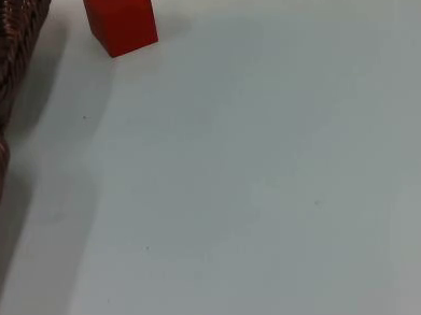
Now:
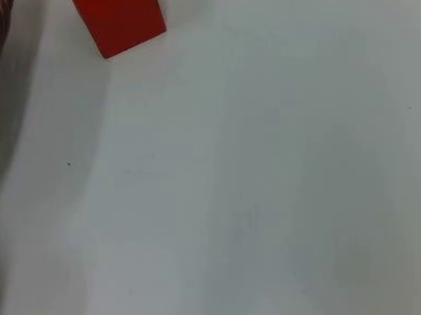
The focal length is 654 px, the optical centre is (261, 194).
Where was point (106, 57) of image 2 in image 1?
[112, 57]
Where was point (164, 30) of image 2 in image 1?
[156, 40]
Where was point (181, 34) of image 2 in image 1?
[171, 45]
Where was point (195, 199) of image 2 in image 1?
[182, 134]
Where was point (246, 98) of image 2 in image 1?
[218, 76]
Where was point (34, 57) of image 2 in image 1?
[59, 60]
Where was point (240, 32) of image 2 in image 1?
[213, 41]
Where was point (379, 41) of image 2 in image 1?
[314, 42]
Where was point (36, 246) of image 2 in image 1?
[57, 167]
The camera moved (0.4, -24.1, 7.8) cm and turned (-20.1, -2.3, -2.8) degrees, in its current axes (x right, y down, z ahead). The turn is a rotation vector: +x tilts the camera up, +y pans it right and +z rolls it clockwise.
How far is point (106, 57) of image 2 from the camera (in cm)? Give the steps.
Same point in image 1: (112, 57)
Lens distortion: small
With the camera's turn undone = (112, 57) rotated by (20.1, 2.3, 2.8) degrees = (133, -219)
Disparity in y = -219 - 57 = -276 px
Pixels from centre = -219 - 194 = -413 px
Depth = (focal length × move down - pixels from centre × move ahead) / disparity = (654 × (-24.1) - (-413) × 7.8) / (-276) = (-15761.4 - (-3221.4)) / (-276) = -12540 / (-276) = 45.4 cm
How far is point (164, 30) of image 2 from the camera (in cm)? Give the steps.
Same point in image 1: (156, 40)
Lens distortion: small
With the camera's turn undone = (156, 40) rotated by (20.1, 2.3, 2.8) degrees = (183, -240)
Disparity in y = -240 - 30 = -270 px
Pixels from centre = -240 - 194 = -434 px
Depth = (focal length × move down - pixels from centre × move ahead) / disparity = (654 × (-24.1) - (-434) × 7.8) / (-270) = (-15761.4 - (-3385.2)) / (-270) = -12376.2 / (-270) = 45.8 cm
